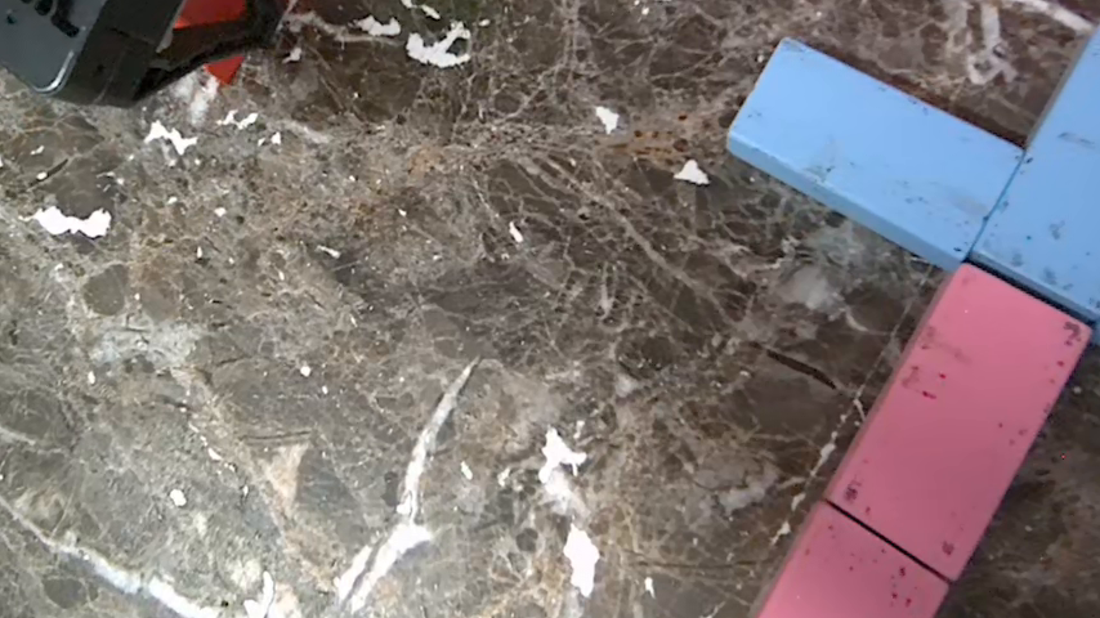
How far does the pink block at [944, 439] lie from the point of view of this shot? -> Its depth is about 19.3 centimetres.
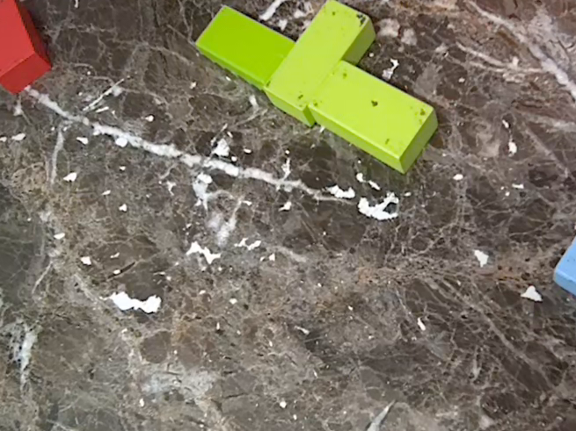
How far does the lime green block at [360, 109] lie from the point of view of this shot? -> Its depth is about 29.5 centimetres.
